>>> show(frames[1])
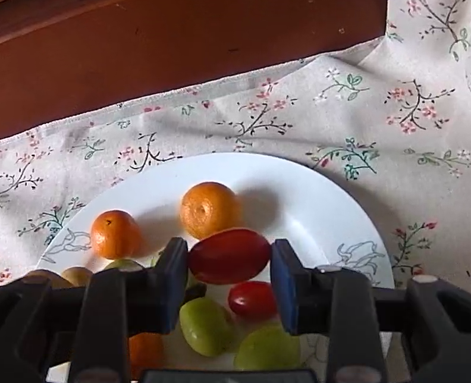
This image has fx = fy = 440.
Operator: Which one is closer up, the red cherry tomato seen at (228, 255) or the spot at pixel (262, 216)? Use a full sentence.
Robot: Of the red cherry tomato seen at (228, 255) and the spot at pixel (262, 216), the one in front from the camera's view is the red cherry tomato seen at (228, 255).
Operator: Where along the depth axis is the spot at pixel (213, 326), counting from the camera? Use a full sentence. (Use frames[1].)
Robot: The spot at pixel (213, 326) sits 19.6 cm from the camera.
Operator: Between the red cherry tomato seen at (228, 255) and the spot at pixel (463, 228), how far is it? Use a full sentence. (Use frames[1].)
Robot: The direct distance between the spot at pixel (463, 228) and the red cherry tomato seen at (228, 255) works out to 15.0 cm.
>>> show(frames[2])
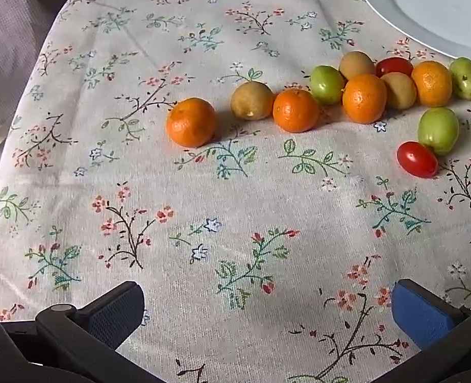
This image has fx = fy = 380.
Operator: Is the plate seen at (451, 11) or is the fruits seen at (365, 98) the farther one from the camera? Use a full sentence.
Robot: Of the pair the plate seen at (451, 11) and the fruits seen at (365, 98), the one farther out is the plate.
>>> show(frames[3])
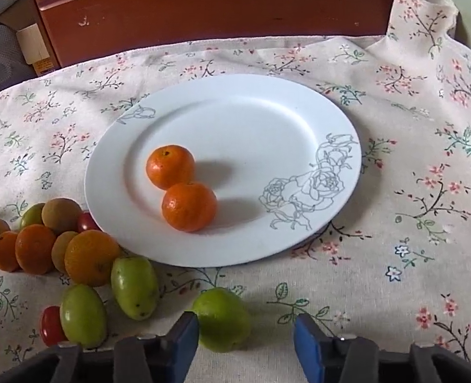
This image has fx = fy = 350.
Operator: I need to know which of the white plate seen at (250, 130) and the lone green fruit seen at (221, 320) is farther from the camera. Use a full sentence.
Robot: Depth comparison of the white plate seen at (250, 130) and the lone green fruit seen at (221, 320): the farther is the white plate.
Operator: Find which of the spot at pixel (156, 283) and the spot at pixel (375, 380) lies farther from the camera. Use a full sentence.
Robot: Of the spot at pixel (156, 283) and the spot at pixel (375, 380), the more remote from the camera is the spot at pixel (156, 283).
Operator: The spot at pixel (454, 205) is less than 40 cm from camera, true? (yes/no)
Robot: yes
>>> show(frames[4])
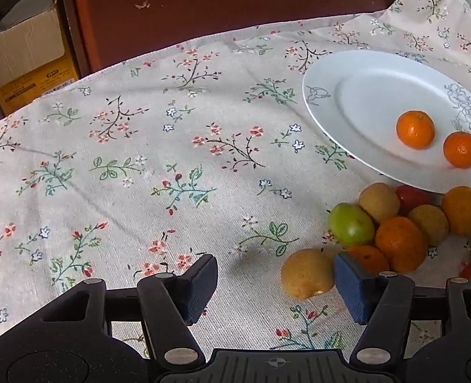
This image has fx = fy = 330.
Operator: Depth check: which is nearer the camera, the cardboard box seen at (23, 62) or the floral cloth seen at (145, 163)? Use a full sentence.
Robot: Comparing the cardboard box seen at (23, 62) and the floral cloth seen at (145, 163), the smaller distance from the camera belongs to the floral cloth.
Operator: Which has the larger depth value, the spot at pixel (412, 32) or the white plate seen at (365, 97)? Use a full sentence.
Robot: Measured from the camera, the farther of the spot at pixel (412, 32) and the white plate seen at (365, 97) is the spot at pixel (412, 32).
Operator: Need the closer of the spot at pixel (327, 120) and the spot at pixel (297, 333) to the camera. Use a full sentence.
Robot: Checking the spot at pixel (327, 120) against the spot at pixel (297, 333), the one with less depth is the spot at pixel (297, 333).
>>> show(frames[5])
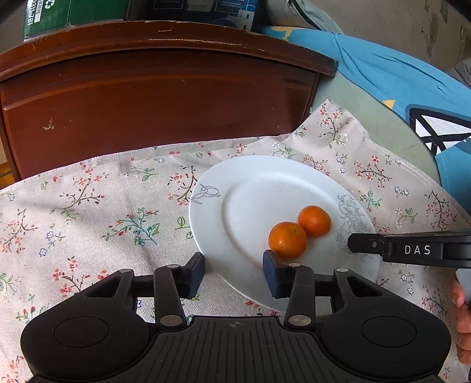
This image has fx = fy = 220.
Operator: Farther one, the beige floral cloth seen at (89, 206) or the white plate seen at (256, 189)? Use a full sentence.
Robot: In this photo, of the beige floral cloth seen at (89, 206) and the white plate seen at (256, 189), the more distant one is the white plate.
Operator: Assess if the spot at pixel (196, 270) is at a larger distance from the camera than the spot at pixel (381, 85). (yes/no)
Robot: no
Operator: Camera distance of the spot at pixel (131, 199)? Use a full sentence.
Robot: In this image, the depth of the spot at pixel (131, 199) is roughly 19.8 cm.
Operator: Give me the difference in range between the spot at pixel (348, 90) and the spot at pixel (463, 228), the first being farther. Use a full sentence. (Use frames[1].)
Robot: From the camera, the spot at pixel (348, 90) is more distant than the spot at pixel (463, 228) by 8.7 cm.
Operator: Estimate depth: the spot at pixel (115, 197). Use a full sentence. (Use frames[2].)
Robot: The photo places the spot at pixel (115, 197) at a depth of 23.2 cm.
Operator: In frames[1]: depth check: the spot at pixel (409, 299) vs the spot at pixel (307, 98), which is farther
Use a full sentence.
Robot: Of the spot at pixel (409, 299) and the spot at pixel (307, 98), the more distant from the viewpoint is the spot at pixel (307, 98).
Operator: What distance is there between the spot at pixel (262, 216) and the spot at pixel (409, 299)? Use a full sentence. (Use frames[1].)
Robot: Measured in 3D, the distance from the spot at pixel (262, 216) to the spot at pixel (409, 299) is 16.9 cm.
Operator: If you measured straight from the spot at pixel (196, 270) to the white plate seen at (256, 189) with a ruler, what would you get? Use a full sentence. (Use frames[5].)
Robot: A straight line from the spot at pixel (196, 270) to the white plate seen at (256, 189) would be 13.8 cm long.
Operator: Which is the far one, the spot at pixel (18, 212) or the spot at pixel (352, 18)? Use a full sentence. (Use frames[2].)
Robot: Checking the spot at pixel (18, 212) against the spot at pixel (352, 18), the farther from the camera turns out to be the spot at pixel (352, 18).
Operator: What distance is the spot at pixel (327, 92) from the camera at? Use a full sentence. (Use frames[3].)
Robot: The camera sees the spot at pixel (327, 92) at a depth of 30.6 cm.
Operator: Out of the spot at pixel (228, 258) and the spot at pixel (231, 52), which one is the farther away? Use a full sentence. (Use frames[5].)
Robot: Of the spot at pixel (228, 258) and the spot at pixel (231, 52), the more distant from the viewpoint is the spot at pixel (231, 52).
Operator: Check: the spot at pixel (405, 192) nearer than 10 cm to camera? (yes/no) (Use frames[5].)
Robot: no
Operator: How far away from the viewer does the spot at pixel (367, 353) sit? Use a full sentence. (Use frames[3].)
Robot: By my estimate, the spot at pixel (367, 353) is 7.9 cm from the camera.
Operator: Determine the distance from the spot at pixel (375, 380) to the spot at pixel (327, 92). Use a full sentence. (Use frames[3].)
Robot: Going straight from the spot at pixel (375, 380) to the spot at pixel (327, 92) covers 27.7 cm.
